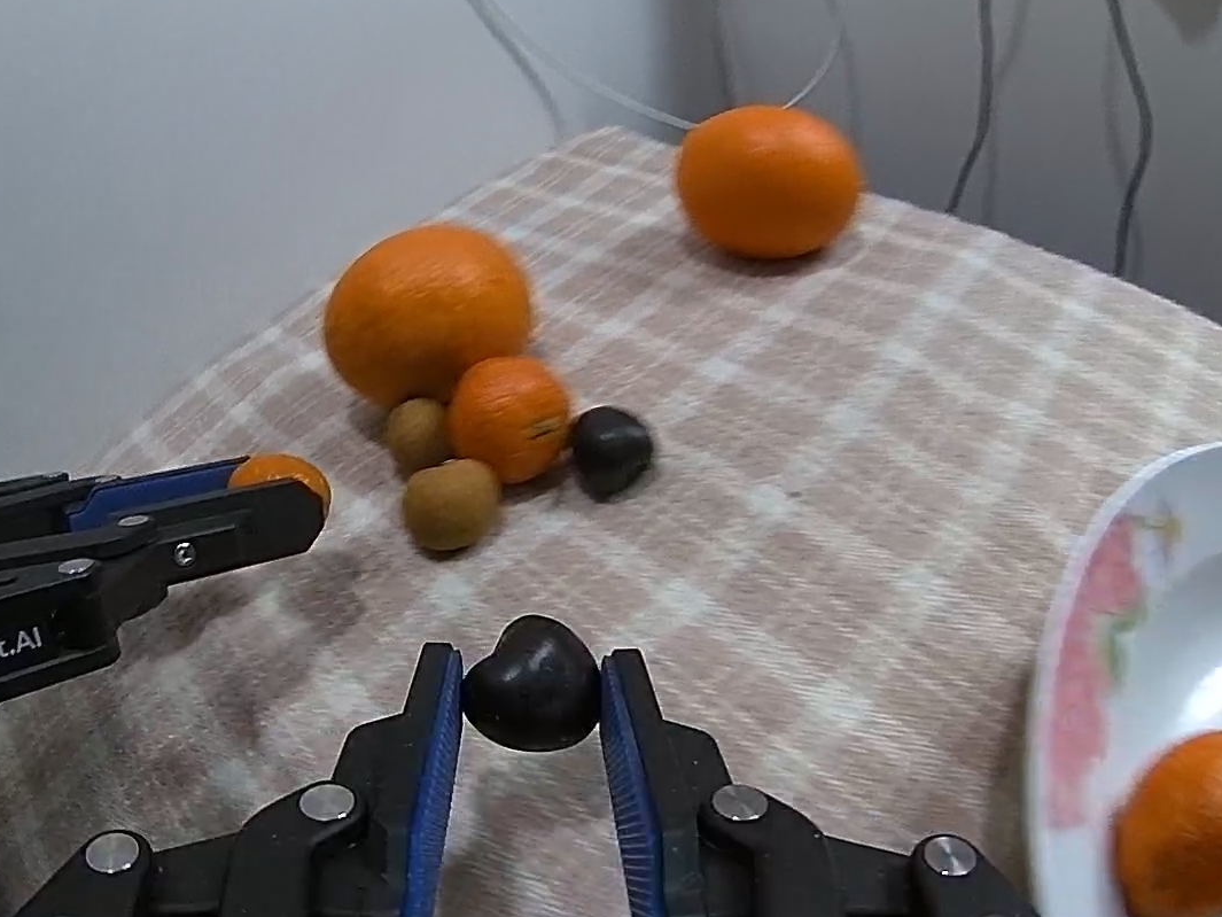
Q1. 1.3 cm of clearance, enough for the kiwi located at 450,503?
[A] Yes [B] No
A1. B

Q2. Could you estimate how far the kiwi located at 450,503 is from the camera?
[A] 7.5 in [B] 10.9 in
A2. A

